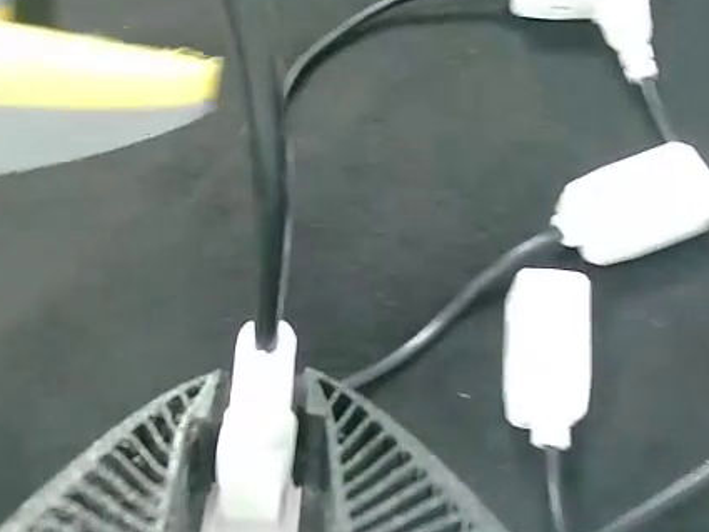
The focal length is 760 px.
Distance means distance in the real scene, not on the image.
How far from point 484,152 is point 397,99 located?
4.2 centimetres

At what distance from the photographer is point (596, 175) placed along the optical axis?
0.900 feet

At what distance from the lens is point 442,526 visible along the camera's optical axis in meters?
0.09

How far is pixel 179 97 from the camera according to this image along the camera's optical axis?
16.1cm

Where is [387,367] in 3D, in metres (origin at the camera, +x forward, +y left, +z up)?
(0.266, -0.012, -0.036)

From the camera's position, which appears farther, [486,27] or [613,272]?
[486,27]

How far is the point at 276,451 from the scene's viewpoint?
119 millimetres

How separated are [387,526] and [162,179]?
9.09 inches

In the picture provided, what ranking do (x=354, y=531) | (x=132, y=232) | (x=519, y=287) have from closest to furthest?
(x=354, y=531) → (x=519, y=287) → (x=132, y=232)

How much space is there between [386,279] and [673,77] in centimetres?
14.3

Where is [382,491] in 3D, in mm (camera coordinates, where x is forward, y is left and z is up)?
(100, -4, -30)

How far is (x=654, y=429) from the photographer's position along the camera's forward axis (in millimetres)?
258

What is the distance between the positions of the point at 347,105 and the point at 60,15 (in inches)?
5.42

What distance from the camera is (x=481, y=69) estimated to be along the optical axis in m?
0.32

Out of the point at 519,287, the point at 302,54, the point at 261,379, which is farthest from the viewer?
the point at 302,54

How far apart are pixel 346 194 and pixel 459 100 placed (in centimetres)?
6.2

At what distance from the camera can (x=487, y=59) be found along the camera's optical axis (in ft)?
1.05

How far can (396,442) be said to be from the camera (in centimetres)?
11.0

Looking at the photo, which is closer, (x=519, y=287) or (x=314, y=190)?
(x=519, y=287)

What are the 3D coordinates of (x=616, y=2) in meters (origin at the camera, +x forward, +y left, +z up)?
(0.308, -0.102, 0.103)

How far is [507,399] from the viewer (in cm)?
25.1

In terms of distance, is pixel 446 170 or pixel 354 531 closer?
pixel 354 531
